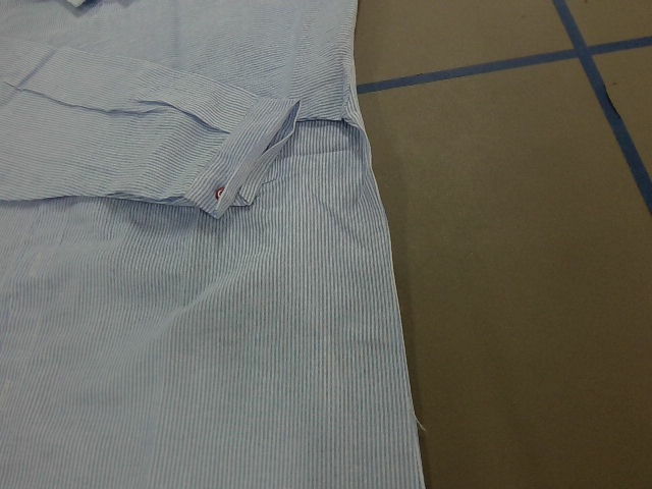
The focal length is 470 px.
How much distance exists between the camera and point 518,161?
13.37 inches

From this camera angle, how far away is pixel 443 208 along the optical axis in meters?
0.331

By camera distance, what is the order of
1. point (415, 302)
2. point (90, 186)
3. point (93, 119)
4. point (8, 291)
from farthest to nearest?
point (93, 119) → point (90, 186) → point (8, 291) → point (415, 302)

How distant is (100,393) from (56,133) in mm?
240

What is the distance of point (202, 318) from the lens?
31.4 centimetres

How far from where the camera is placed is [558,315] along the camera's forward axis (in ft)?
0.944

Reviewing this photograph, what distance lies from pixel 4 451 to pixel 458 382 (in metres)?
0.286

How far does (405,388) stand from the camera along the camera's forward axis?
278 millimetres

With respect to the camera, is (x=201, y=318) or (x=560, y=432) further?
(x=201, y=318)

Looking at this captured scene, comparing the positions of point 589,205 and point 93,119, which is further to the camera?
point 93,119

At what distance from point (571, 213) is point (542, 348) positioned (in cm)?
9.7

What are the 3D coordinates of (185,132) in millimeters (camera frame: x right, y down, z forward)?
(-116, -91, 388)

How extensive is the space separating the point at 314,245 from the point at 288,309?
0.049 m

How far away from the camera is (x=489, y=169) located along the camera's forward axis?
0.340 m

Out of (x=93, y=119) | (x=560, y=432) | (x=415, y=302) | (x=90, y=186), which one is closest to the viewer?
(x=560, y=432)

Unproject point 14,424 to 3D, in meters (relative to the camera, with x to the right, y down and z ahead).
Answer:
(-0.202, 0.117, 0.303)

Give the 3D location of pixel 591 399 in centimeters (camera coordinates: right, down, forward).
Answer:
(14.8, 8.8, 26.4)

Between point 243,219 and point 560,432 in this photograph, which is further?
point 243,219

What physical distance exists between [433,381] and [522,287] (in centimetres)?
8.3

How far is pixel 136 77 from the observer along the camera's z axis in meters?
0.432

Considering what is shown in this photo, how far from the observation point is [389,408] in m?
0.275

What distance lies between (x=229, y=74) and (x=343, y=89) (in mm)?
111

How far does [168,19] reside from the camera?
1.528ft
